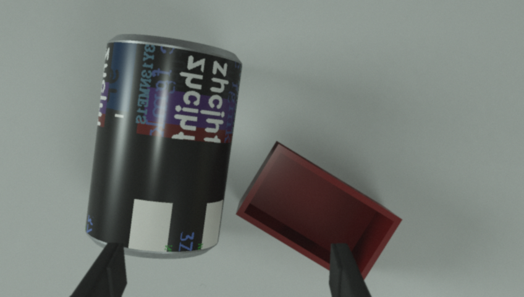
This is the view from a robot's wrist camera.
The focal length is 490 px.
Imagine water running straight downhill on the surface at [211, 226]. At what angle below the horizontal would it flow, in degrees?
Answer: 64
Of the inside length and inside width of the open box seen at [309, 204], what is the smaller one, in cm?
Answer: 3.9
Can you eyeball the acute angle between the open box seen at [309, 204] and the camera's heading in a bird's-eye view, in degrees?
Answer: 60
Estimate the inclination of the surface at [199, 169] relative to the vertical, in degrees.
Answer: 50
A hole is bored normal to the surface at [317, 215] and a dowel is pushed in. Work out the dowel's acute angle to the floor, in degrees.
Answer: 90
